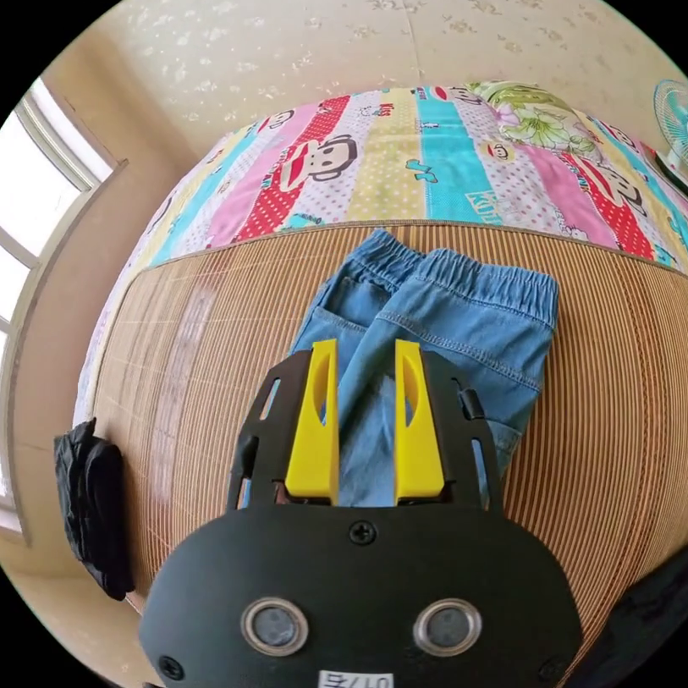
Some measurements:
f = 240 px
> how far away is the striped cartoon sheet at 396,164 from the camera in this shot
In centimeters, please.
29.2 centimeters.
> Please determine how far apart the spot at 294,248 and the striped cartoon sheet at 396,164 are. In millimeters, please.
203 millimeters.
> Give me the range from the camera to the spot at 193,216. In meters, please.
0.429 meters.
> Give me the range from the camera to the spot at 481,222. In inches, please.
8.6 inches.
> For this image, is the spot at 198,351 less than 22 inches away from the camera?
Yes.
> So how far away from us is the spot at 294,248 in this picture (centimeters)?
27.7 centimeters.
